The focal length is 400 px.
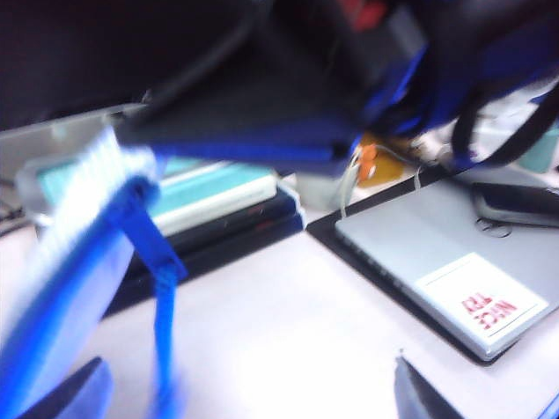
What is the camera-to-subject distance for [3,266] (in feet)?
1.623

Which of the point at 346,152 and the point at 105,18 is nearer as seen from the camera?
the point at 346,152

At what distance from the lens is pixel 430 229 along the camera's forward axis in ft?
1.603

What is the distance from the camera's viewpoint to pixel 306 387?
13.58 inches

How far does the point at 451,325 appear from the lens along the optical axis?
375 millimetres

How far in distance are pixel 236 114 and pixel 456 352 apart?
0.344m

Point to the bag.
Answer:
[78, 236]

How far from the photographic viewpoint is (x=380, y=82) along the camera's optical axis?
0.349 ft

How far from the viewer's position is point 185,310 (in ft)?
1.394

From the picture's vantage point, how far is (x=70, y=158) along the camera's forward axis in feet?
1.681

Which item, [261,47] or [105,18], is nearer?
[261,47]

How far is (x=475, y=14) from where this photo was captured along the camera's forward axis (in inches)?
4.71

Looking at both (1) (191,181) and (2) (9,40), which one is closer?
(2) (9,40)

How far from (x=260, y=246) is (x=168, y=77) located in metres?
0.225

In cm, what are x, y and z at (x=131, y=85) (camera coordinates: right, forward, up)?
(-15.9, 43.6, 13.3)

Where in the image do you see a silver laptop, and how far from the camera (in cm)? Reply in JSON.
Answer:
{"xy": [438, 253], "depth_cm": 45.0}

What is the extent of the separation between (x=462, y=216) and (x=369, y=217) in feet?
0.389

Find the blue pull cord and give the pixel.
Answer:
[161, 297]

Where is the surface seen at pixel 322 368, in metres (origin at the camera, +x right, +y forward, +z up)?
(0.039, 0.360, -0.143)

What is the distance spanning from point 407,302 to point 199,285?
228mm
